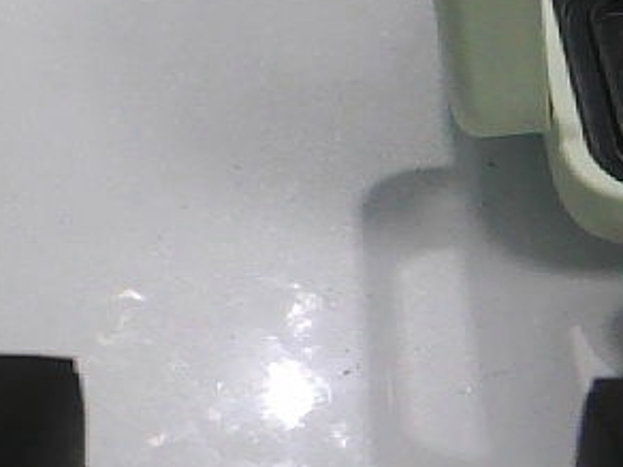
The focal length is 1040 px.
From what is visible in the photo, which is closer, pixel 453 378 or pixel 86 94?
pixel 453 378

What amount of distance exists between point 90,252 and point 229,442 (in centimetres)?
11.1

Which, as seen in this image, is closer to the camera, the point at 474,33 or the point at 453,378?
the point at 474,33

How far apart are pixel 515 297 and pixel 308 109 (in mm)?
141

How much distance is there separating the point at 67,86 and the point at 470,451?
0.271 m

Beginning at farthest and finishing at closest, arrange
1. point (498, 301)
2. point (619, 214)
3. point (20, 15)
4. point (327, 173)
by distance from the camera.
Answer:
1. point (20, 15)
2. point (327, 173)
3. point (498, 301)
4. point (619, 214)

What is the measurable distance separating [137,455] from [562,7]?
0.819 feet

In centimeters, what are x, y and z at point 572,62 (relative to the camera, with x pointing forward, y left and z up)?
(41.7, -10.6, 6.9)

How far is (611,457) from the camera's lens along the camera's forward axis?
9.9cm

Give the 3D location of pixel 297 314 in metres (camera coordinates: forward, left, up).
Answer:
(0.416, 0.005, -0.032)

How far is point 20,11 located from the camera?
0.556 metres

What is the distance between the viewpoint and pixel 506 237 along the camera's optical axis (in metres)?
0.434

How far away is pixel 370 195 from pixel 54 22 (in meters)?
0.208

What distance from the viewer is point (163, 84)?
511 millimetres

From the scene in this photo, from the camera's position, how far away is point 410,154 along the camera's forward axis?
46.8 cm

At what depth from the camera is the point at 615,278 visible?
41.7 cm

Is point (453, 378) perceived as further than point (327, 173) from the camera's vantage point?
No

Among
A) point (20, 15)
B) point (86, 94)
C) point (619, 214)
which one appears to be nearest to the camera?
point (619, 214)

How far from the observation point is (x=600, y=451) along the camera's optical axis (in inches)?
4.01

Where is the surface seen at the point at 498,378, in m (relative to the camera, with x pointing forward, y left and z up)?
(0.392, -0.070, -0.054)

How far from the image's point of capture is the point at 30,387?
0.106 metres

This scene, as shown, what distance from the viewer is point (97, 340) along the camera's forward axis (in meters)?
0.416

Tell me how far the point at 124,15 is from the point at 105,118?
0.078 m
